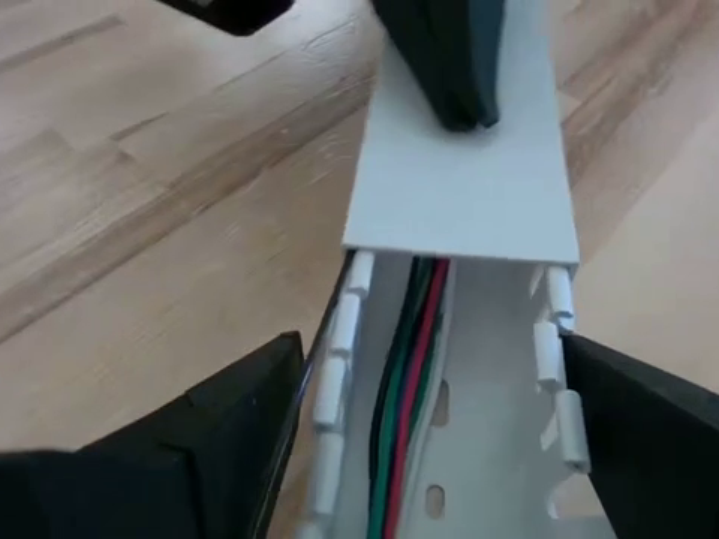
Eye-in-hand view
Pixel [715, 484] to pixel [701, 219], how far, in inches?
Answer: 6 in.
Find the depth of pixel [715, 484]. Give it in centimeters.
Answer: 6 cm.
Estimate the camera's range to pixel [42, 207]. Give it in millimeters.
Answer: 190 mm.
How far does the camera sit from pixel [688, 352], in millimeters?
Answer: 141 mm.
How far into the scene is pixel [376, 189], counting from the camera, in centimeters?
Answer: 11 cm.
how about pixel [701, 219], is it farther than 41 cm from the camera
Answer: No.
